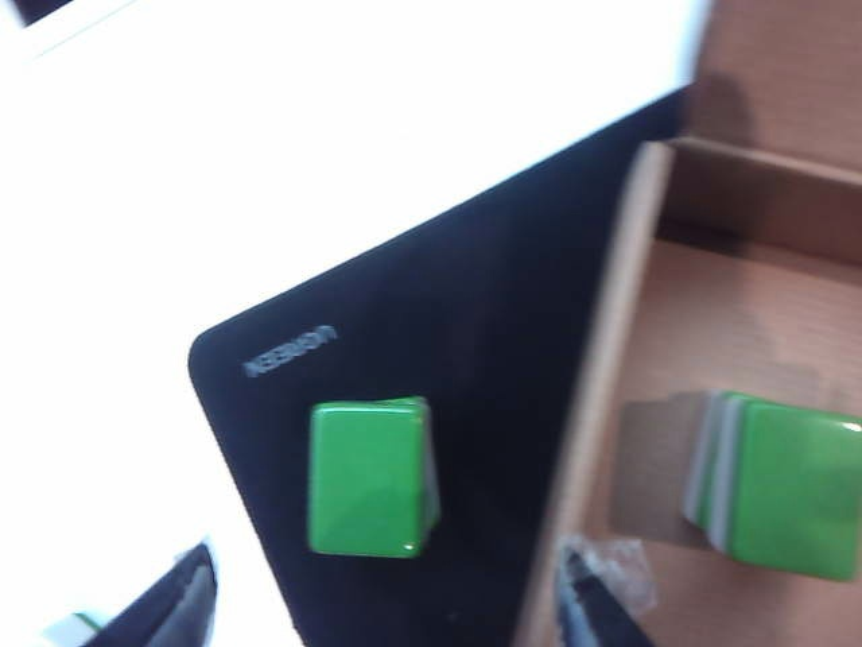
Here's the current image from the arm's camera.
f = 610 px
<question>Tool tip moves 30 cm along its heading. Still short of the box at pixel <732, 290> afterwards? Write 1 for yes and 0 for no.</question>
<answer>0</answer>
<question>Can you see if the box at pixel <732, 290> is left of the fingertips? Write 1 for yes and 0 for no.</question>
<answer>0</answer>
